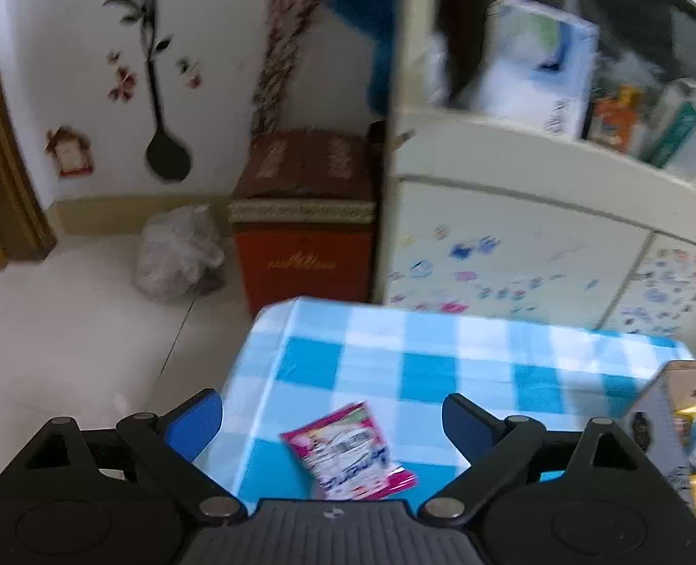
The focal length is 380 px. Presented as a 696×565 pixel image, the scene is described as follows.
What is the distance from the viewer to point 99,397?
582mm

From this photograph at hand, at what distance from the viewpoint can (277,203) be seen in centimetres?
52.5

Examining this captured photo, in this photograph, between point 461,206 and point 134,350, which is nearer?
point 461,206

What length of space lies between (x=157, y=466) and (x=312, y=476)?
0.221 metres

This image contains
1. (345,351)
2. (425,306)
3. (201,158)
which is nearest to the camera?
(345,351)

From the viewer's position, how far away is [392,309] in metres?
0.394

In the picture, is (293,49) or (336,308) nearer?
(336,308)

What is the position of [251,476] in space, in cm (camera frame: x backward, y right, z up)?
(-25.8, -7.3, -14.8)

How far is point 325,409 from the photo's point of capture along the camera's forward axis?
30.7cm

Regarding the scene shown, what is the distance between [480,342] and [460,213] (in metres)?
0.134

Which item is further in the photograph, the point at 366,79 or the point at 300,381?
the point at 366,79

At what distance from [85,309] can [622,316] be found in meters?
1.013

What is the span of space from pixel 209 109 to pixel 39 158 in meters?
0.572

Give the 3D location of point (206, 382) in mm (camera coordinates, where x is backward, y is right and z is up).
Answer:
(-630, -252, -177)

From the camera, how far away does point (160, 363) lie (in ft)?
2.138

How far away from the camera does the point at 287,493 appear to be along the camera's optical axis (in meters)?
0.250

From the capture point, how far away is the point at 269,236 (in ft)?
1.842

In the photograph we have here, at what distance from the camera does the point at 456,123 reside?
0.262 m

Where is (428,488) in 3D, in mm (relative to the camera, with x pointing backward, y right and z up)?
(-255, 63, -155)

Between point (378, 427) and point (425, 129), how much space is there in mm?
237

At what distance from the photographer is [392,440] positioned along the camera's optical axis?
0.286 metres

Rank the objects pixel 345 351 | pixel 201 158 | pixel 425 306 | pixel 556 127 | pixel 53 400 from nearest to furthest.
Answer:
pixel 556 127 → pixel 345 351 → pixel 425 306 → pixel 53 400 → pixel 201 158

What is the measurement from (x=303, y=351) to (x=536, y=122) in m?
0.294
